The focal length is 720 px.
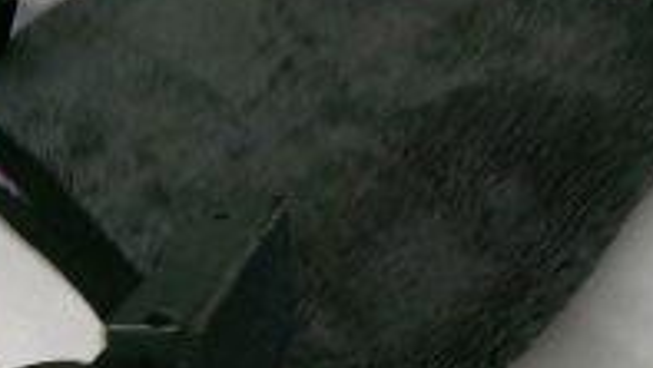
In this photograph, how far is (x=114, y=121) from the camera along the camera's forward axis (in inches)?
8.33

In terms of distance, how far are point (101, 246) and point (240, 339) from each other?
11.6 cm

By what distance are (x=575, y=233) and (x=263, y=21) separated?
0.116m

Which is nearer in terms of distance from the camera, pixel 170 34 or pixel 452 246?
pixel 452 246

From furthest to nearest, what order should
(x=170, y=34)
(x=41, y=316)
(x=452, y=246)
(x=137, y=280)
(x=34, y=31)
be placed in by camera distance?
(x=34, y=31) > (x=170, y=34) > (x=41, y=316) > (x=137, y=280) > (x=452, y=246)

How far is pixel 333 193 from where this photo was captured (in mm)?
168

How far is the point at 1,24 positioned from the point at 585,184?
185 mm

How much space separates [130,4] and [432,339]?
0.526 feet

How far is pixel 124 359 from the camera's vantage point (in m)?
0.071

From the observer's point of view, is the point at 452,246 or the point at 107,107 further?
the point at 107,107

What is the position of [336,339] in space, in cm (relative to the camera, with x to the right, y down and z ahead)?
(0.2, 3.1, 14.5)

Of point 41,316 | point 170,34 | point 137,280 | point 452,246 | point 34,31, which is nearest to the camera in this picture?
point 452,246

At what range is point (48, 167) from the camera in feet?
0.683

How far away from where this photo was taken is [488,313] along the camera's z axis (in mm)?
136

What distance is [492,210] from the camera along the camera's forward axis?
0.493 ft

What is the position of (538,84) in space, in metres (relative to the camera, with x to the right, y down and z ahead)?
(0.049, -0.023, 0.162)

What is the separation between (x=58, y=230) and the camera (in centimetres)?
20.3

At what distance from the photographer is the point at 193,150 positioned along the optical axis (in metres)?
0.194

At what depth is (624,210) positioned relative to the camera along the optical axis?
0.456 ft

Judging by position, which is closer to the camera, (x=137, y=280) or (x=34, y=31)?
(x=137, y=280)

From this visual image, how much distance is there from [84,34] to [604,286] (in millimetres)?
179

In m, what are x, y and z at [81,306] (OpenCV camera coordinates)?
(-0.063, 0.032, 0.201)

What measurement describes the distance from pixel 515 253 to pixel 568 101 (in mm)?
39
